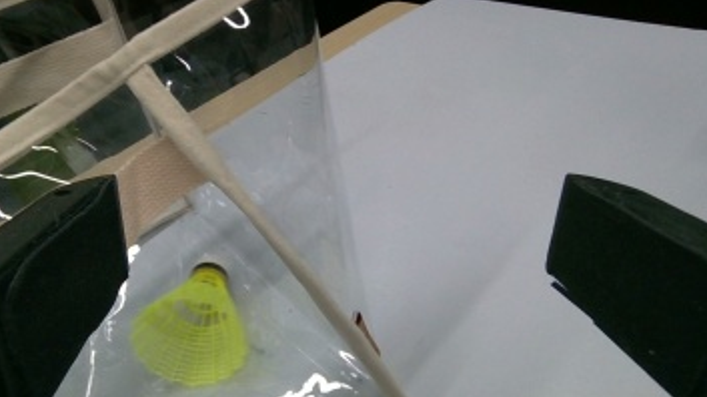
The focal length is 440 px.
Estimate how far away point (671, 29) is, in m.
0.462
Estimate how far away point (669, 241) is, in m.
0.066
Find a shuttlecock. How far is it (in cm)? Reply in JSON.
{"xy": [189, 341], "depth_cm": 27.3}
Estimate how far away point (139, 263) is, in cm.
33.4
